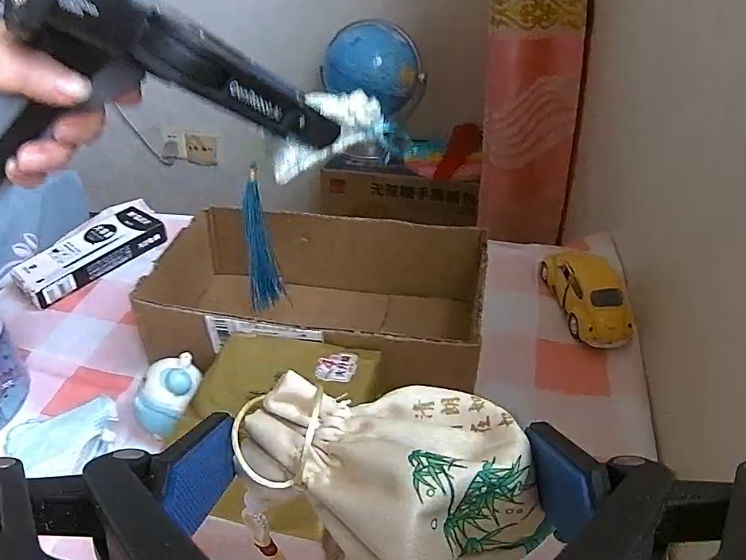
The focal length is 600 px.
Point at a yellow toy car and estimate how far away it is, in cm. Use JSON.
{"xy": [586, 284], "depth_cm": 43.7}
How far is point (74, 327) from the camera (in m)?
0.46
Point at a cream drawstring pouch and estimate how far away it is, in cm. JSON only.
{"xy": [417, 479], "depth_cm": 11.6}
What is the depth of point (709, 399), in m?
0.28
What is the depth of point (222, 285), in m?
0.49
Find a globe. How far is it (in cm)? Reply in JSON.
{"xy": [373, 57], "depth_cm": 107.6}
